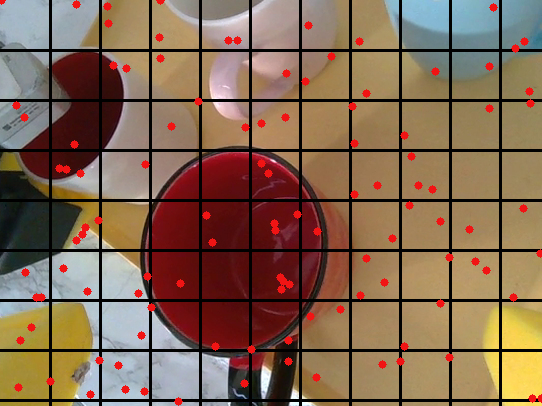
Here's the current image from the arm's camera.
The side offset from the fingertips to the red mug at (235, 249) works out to 3.3 cm to the left.
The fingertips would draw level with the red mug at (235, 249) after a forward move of 13.8 cm.
